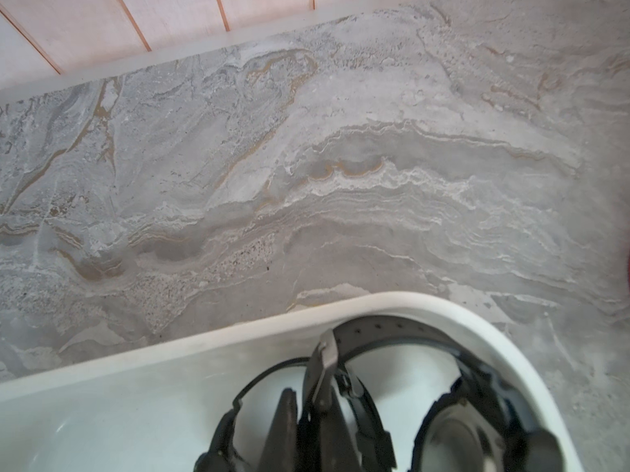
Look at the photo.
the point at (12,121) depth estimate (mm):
194
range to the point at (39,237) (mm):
170
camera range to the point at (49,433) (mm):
136
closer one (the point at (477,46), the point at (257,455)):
point at (257,455)
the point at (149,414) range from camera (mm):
138
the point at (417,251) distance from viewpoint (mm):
161
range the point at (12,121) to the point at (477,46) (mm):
333
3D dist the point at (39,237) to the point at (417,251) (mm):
233
